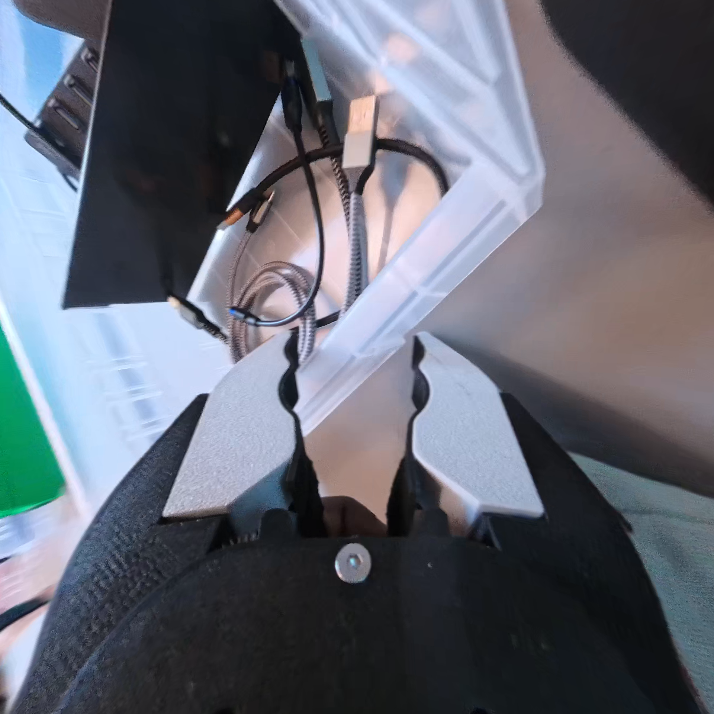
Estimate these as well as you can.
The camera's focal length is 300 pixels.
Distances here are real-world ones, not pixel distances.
From the point at [166, 138] to the point at [546, 343] it is 18 centimeters.
The distance between the lens and the point at [674, 97] is 8 centimeters.
Comparing the point at [25, 605] and the point at [166, 138], the smaller distance from the camera belongs to the point at [166, 138].
